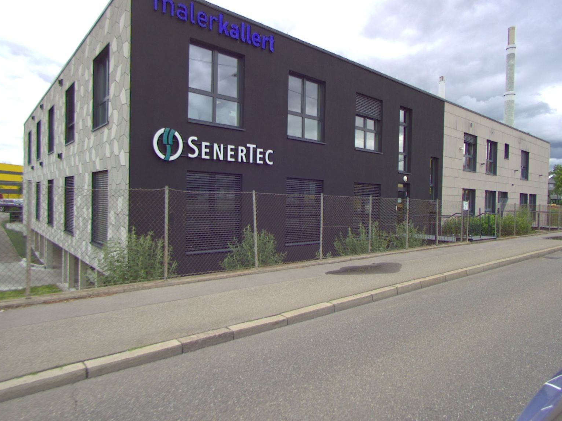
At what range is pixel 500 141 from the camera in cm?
2674

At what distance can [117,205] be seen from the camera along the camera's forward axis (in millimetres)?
10331

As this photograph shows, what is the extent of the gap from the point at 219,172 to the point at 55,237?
11.9 m

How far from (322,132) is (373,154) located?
3.30 metres

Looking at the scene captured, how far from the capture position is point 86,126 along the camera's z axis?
13035 millimetres

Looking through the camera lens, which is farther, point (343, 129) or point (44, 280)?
point (44, 280)

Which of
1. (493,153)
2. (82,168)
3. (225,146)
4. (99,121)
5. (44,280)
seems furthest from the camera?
(493,153)

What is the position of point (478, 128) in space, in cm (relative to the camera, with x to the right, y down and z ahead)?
(1281, -515, 2413)

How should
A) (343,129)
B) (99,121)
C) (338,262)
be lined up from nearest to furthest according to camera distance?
(338,262)
(99,121)
(343,129)

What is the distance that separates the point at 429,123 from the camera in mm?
19876

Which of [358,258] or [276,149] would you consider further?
[276,149]

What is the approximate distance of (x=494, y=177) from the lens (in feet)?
85.8

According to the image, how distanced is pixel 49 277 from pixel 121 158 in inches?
535

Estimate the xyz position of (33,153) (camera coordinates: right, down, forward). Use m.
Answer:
(-17.37, -3.84, 24.69)

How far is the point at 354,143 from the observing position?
51.8 feet

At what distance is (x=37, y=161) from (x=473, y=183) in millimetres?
28550

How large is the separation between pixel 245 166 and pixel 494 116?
21.4 m

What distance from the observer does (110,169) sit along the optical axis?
35.6 ft

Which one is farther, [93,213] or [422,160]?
[422,160]

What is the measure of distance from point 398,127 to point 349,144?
3.80m

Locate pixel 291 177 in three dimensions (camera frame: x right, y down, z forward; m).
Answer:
(0.39, -1.20, 13.56)

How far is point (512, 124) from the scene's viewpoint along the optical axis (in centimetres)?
2818

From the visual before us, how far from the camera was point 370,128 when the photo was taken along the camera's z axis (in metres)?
17.0
